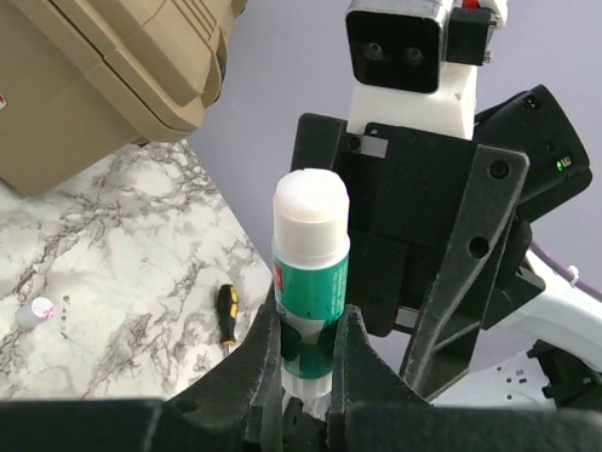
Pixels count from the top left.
With the green-and-white glue stick @ <310, 263> set to zero depth, the spot at pixel <497, 396> sits at 37.6 centimeters.
From the spot at pixel <118, 388> to the green-and-white glue stick @ <310, 263> it is 40.0 centimeters.
The distance from the camera to the spot at pixel <118, 388> is 44.4 centimeters.
Looking through the camera, the spot at pixel <149, 204> is about 61.6 centimeters away.
A straight line from the spot at pixel <113, 188> to the spot at pixel <32, 289> would be 18.0 centimeters long.
